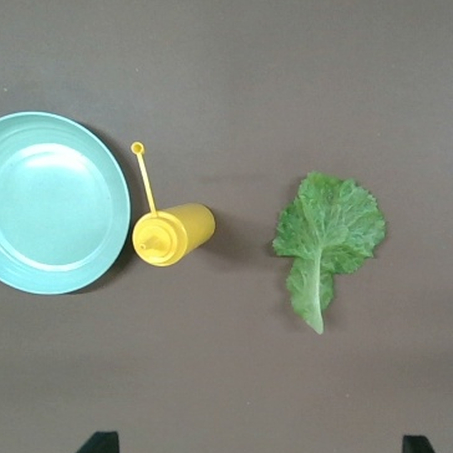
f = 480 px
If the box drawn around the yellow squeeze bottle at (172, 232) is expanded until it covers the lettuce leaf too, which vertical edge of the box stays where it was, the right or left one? left
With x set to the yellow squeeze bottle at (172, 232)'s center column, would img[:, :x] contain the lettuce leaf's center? no
